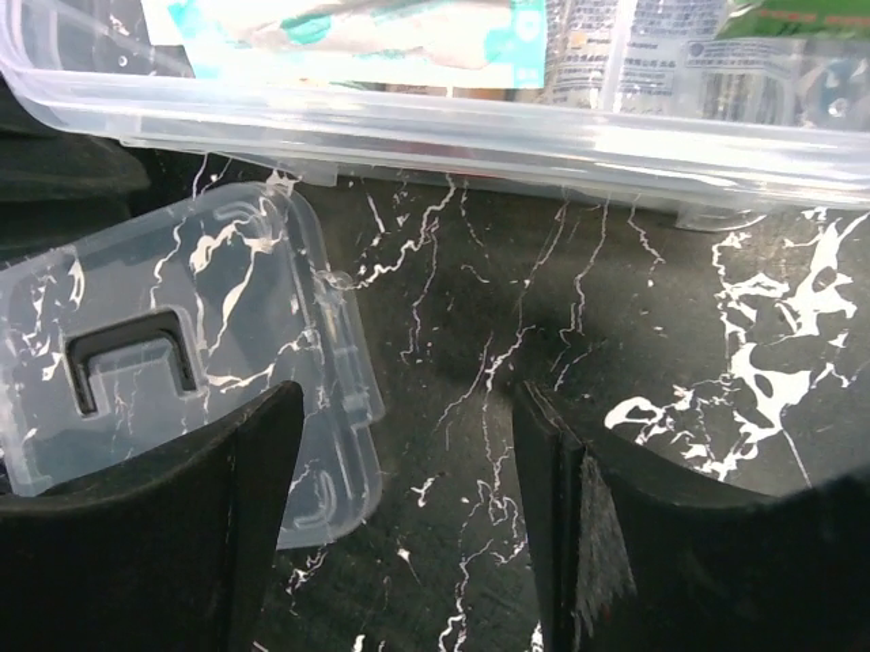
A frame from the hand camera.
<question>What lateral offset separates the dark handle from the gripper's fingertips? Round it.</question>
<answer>left 0.14 m</answer>
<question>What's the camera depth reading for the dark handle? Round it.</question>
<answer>about 0.28 m</answer>
